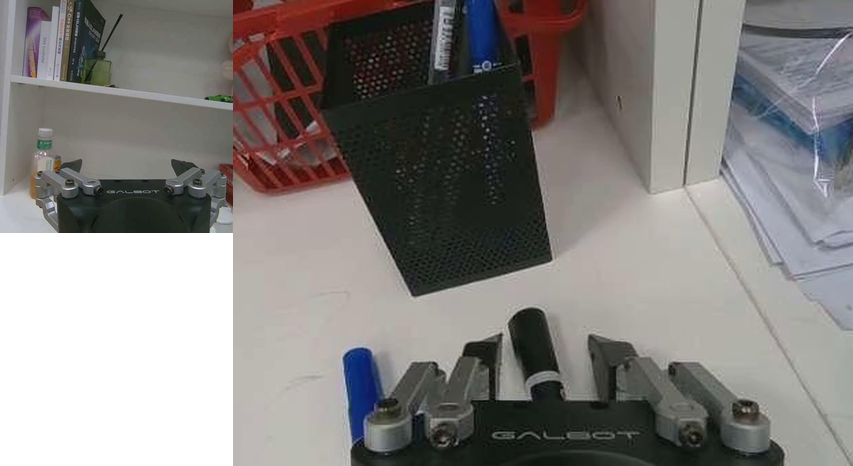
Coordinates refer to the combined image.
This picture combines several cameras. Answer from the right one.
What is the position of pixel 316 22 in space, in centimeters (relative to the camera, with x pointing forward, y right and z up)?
(22.9, -9.9, 9.2)

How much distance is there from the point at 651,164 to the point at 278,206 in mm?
222

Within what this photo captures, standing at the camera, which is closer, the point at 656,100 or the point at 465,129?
the point at 465,129

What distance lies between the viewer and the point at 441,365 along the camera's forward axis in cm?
23.2

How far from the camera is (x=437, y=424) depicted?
12.0 cm

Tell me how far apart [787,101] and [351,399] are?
0.244 metres

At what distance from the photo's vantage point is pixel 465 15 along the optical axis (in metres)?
0.225

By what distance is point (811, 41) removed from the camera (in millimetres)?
261

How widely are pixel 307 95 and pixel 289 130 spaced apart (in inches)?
1.24

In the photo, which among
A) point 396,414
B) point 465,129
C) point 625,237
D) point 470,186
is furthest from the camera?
point 625,237

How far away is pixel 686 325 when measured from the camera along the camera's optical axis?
23.3 cm

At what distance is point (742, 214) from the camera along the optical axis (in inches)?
10.62

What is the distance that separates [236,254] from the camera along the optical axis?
297 millimetres

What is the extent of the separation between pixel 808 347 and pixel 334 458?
0.196 metres

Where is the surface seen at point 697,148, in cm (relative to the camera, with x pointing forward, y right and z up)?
(27.0, 7.7, 4.2)

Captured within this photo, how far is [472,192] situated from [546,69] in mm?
112

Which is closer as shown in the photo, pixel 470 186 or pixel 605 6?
pixel 470 186

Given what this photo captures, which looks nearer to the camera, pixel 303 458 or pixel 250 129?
pixel 303 458

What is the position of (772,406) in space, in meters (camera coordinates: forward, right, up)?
(0.206, 0.087, -0.066)

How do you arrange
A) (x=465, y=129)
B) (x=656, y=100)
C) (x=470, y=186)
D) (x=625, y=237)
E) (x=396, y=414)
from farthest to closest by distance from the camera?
(x=625, y=237) > (x=656, y=100) > (x=470, y=186) > (x=465, y=129) > (x=396, y=414)

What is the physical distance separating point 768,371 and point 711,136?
0.115m

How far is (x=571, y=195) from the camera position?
29.3cm

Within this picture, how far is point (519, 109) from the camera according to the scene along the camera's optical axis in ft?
0.650
